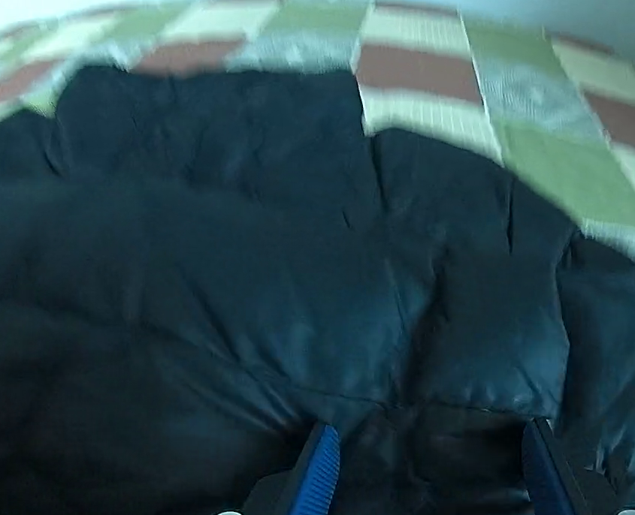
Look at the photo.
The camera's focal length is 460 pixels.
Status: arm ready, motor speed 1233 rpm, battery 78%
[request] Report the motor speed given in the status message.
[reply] 1233 rpm
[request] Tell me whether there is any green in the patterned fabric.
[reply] Yes, some of its patches are green.
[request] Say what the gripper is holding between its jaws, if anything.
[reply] Nothing that can be seen
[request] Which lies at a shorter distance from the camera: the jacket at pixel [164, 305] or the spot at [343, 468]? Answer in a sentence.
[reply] It's the spot at [343, 468].
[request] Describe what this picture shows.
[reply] A dark, puffy, quilted item, likely a jacket, lies on a patchwork-patterned cover of green, reddish-brown and pale squares, with two blue-padded gripper jaws at the bottom edge.
